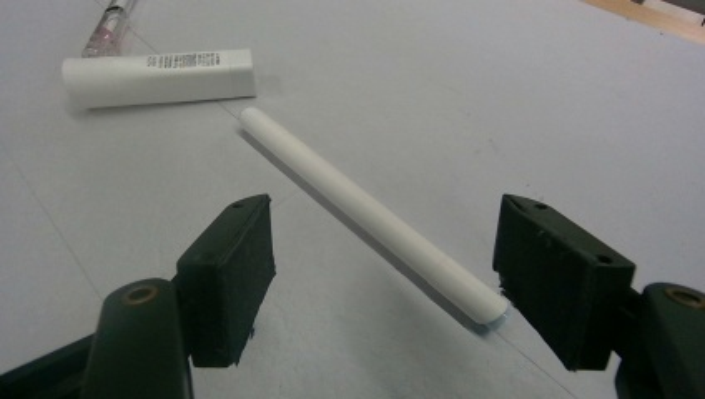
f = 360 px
Give an estimate of the distance between the point at (559, 110) and the white stick located at (374, 225). ~14.4 centimeters
Give an estimate of the distance between the point at (42, 334) and the point at (246, 188). ~8.7 centimeters
Give an estimate of the distance between the point at (358, 218) and the point at (536, 343). ~8.0 centimeters
Give an estimate of the distance between the point at (97, 303) and the point at (697, 216). ~25.8 centimeters
Give me the depth of the white stick located at (374, 225). ~14.7 centimeters
Is the point at (42, 334) more in the foreground than the point at (246, 188)? Reply YES or NO. YES
Could you estimate how far the point at (697, 216) is from the camera? ~16.9 centimeters
quick q: the point at (97, 303) farther from cam than the point at (559, 110)? Reply YES or NO. NO
